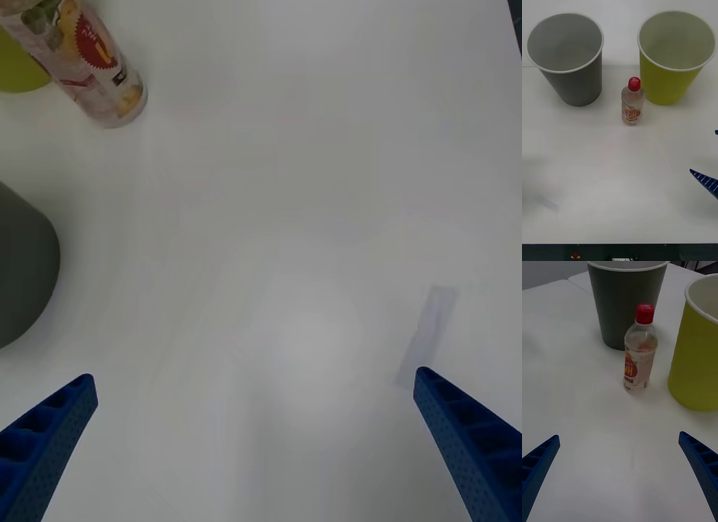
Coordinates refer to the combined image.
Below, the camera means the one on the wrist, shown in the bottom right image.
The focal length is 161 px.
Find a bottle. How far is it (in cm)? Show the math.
Pixel: (638, 359)
Edges: (625, 347), (655, 348)
Span in the image = √((655 − 625)² + (348 − 347)²) = 30 px
True span ≈ 5.9 cm
Depth = focal length × true span ÷ span in the image = 161 × 5.9 ÷ 30 = 31.7 cm
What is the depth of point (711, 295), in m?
0.304
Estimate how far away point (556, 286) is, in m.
0.803
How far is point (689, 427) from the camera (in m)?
0.360
